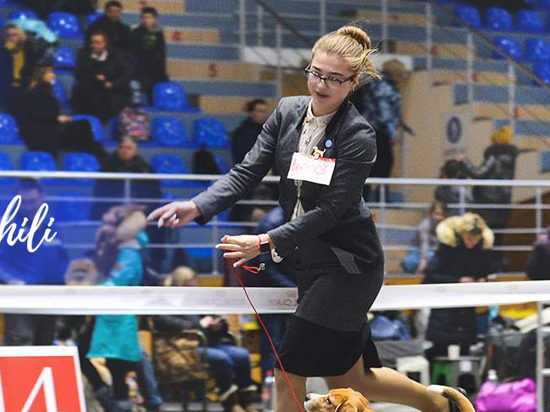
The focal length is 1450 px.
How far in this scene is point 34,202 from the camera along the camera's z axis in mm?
11165

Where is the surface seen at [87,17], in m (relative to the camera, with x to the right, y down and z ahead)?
(-2.05, -2.06, 15.94)

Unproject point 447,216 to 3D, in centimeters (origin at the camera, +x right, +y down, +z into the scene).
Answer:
(161, 10, 1362)

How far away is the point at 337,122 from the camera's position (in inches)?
199

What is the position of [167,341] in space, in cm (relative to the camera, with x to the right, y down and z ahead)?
(-83, 106, 1127)

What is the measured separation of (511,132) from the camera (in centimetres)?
1696

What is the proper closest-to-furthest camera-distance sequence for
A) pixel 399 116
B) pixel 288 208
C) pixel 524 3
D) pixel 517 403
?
pixel 288 208, pixel 517 403, pixel 399 116, pixel 524 3

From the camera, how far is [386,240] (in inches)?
564

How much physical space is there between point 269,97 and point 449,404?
12861 mm

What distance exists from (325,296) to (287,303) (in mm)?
1344

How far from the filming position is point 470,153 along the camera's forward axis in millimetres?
18688

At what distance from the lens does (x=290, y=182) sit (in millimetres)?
5110

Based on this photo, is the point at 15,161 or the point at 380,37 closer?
the point at 15,161

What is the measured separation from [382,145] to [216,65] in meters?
3.68

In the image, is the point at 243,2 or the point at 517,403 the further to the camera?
the point at 243,2

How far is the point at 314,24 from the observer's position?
19.0m

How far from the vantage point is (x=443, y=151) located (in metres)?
18.7

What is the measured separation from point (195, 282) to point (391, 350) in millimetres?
1758

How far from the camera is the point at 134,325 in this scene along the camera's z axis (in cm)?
1011

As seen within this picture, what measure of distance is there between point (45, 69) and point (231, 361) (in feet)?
14.4

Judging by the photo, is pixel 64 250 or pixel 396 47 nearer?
pixel 64 250

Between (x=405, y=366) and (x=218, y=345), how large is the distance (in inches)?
59.3

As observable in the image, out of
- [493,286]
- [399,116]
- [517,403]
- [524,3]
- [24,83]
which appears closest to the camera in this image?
[493,286]
